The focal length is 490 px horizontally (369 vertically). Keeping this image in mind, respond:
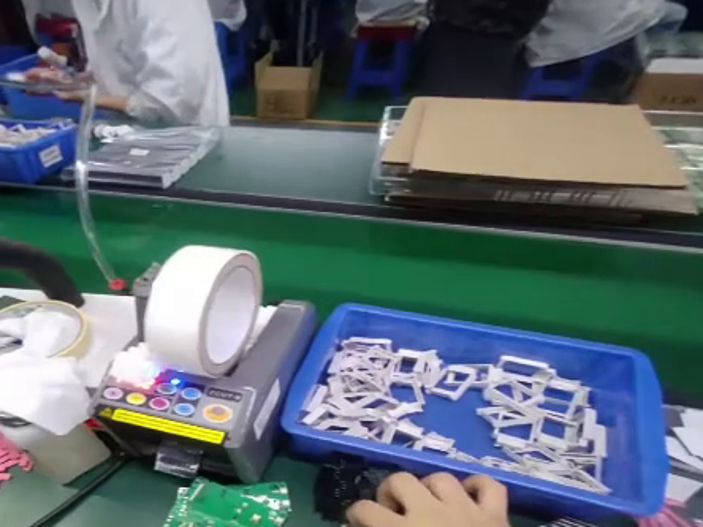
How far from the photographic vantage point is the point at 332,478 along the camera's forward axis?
13.36 inches

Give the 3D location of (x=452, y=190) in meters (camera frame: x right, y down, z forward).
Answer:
(0.125, -0.120, 0.796)

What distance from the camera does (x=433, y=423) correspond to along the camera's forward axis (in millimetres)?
428

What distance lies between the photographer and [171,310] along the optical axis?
0.247m

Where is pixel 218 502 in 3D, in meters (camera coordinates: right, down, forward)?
(-0.092, 0.233, 0.317)

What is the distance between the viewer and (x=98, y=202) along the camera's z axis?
848 mm

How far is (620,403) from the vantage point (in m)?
0.427

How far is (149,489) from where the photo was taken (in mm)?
359

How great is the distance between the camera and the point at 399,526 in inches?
10.34

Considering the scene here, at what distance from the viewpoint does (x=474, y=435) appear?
417mm

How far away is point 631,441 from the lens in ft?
1.255

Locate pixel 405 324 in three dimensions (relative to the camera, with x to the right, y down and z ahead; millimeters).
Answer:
(47, 72, 466)
